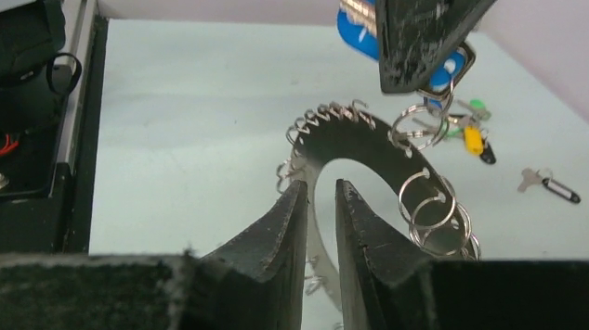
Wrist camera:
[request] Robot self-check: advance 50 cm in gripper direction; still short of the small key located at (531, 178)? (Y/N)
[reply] N
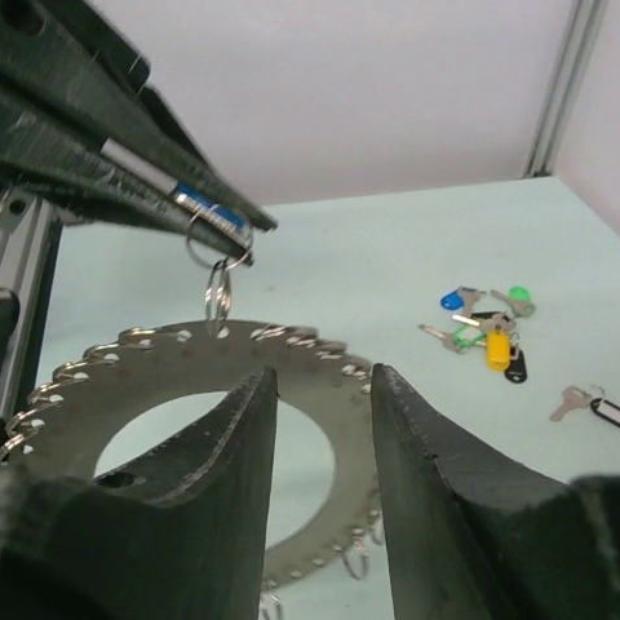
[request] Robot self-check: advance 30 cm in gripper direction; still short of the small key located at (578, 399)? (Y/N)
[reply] N
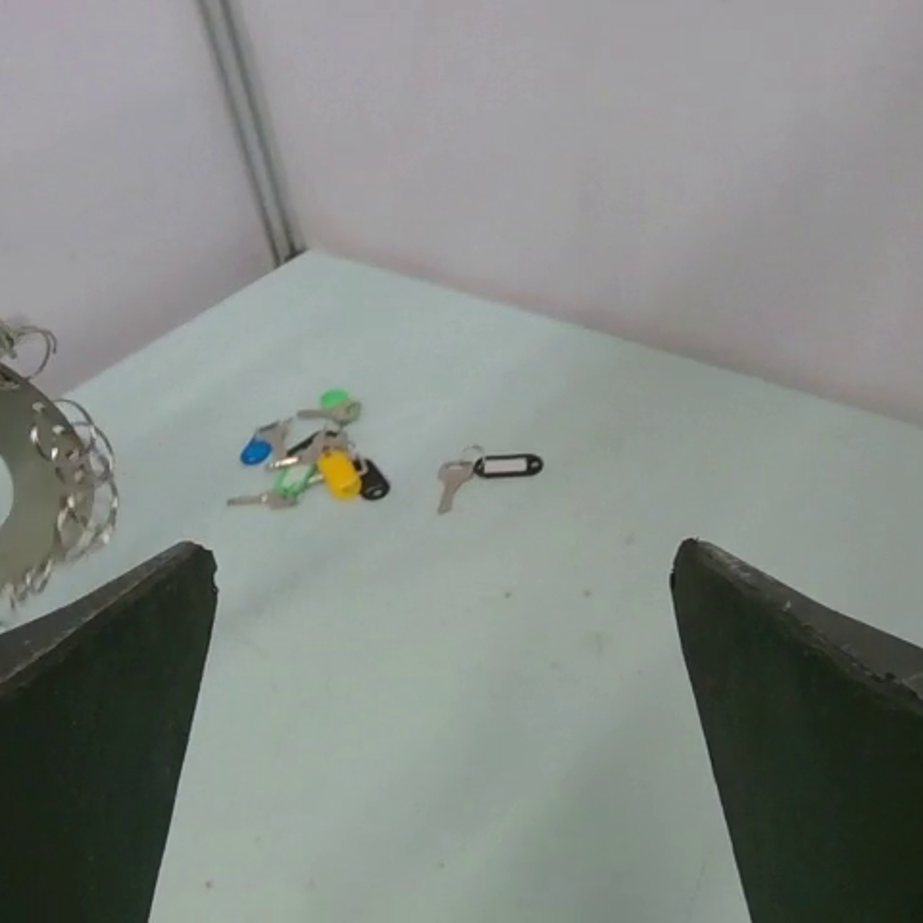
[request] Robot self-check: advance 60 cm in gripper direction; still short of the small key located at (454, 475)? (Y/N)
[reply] N
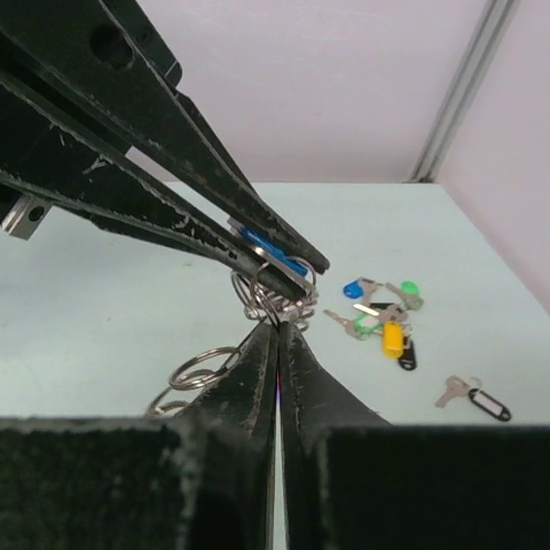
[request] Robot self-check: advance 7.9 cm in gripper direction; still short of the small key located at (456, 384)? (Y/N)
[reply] Y
